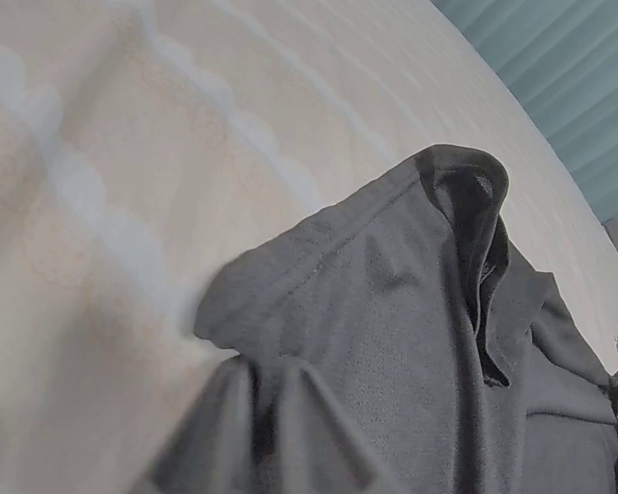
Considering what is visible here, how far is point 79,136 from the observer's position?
0.308 feet

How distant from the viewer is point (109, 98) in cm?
10.5

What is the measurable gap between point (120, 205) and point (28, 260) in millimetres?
33

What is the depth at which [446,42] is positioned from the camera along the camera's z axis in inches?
23.62

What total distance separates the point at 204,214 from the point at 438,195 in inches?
5.82

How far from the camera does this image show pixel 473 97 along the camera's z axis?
0.47 metres

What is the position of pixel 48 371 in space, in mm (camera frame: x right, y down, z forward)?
(-63, 34, 70)

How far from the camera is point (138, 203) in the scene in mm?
101

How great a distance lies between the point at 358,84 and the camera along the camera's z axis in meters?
0.23

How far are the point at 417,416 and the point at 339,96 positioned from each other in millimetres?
181

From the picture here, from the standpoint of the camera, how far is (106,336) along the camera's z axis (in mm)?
83

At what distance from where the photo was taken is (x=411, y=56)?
1.198ft

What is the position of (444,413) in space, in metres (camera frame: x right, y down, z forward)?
(0.058, 0.072, 0.142)

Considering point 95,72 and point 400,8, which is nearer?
point 95,72

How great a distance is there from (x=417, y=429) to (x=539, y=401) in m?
0.13

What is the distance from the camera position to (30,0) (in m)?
0.09

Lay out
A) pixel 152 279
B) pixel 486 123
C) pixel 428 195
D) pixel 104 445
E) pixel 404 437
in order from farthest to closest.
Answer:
pixel 486 123 → pixel 428 195 → pixel 404 437 → pixel 152 279 → pixel 104 445

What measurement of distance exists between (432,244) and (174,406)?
14.9cm

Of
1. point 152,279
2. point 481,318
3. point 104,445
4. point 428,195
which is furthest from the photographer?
point 428,195

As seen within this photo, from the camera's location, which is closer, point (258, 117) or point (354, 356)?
point (354, 356)

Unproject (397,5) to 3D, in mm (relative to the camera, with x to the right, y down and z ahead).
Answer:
(164, -401, 496)

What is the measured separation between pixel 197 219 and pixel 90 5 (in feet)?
0.38

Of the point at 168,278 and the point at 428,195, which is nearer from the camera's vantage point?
the point at 168,278
